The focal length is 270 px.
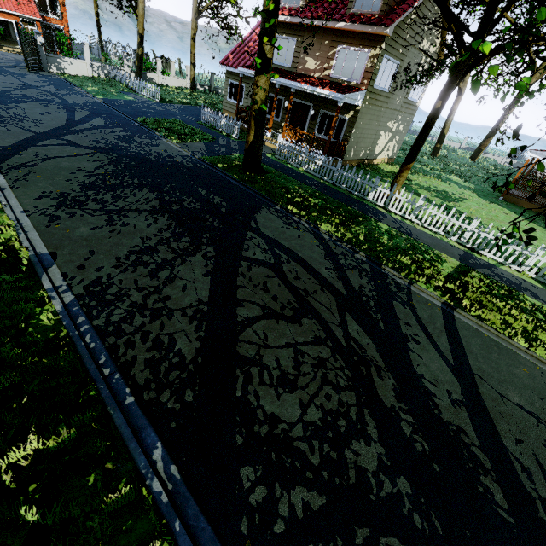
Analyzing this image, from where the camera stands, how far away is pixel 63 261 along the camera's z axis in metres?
5.32

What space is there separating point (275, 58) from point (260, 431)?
821 inches

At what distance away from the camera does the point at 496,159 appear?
138 ft

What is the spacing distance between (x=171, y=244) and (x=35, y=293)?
2.71 meters

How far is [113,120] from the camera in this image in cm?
1459

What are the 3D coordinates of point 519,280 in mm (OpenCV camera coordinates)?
(7994, 235, 8836)

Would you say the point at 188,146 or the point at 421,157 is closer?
the point at 188,146

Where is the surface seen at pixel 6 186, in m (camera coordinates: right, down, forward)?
(-6.91, -2.25, 7.08)

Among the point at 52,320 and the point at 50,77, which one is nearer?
the point at 52,320

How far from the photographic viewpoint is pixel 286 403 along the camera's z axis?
12.9 ft

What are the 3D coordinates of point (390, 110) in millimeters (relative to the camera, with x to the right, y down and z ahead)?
(7298, -10111, 16984)

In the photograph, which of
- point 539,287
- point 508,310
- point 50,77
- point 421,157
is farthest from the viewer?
point 421,157

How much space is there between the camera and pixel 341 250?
818cm

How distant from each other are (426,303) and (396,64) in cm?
1482

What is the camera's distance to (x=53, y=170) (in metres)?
8.34

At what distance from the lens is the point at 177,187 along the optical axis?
930cm

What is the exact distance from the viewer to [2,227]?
5.54 m

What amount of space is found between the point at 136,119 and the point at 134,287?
15309 millimetres

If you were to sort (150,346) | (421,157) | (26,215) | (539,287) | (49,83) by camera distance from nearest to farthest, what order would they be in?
1. (150,346)
2. (26,215)
3. (539,287)
4. (49,83)
5. (421,157)

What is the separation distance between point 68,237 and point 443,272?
985cm

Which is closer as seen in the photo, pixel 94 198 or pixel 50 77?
pixel 94 198

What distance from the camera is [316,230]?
352 inches

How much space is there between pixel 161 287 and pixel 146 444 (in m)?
2.80
